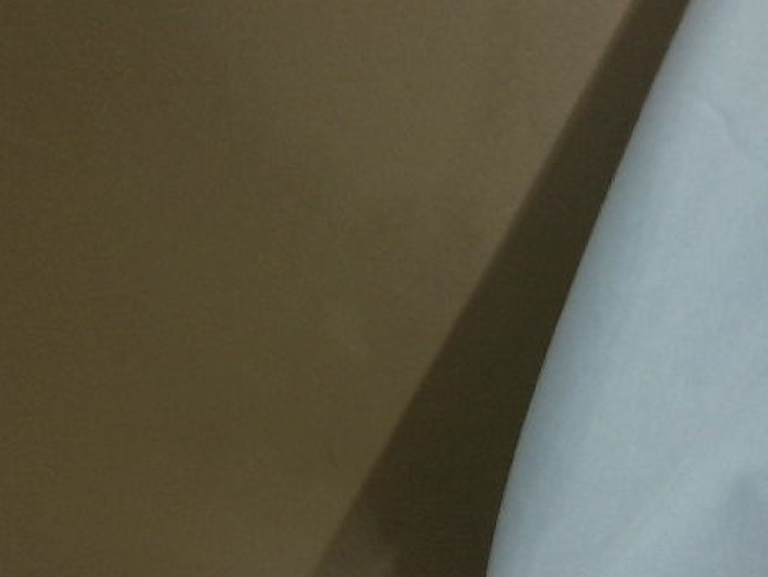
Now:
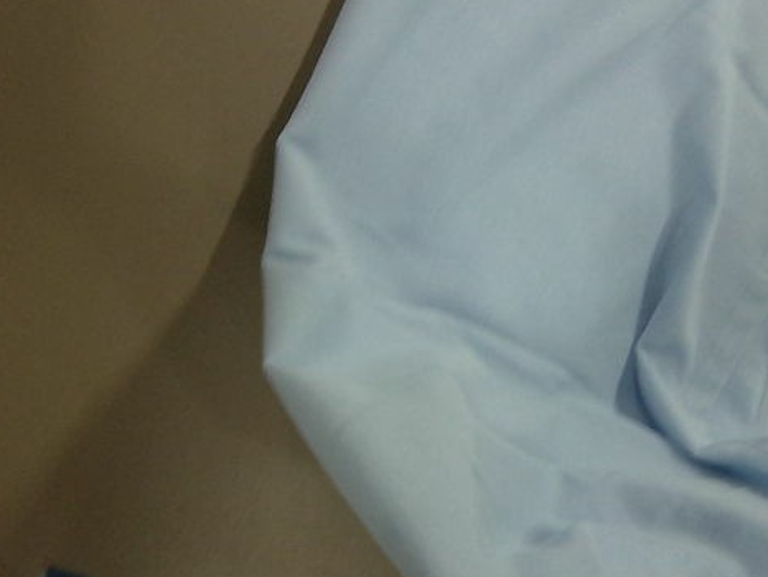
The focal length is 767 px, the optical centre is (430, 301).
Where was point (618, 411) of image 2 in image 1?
out of view
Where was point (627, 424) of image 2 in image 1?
out of view
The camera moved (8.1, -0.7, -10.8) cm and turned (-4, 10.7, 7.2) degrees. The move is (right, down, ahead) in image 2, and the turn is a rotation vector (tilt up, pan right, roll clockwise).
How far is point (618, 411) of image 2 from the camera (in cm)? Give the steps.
Same point in image 1: out of view, so can't triangulate
Depth by eye ≈ 38.1 cm
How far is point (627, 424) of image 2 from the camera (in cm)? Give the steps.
Same point in image 1: out of view, so can't triangulate
Depth by eye ≈ 37.6 cm
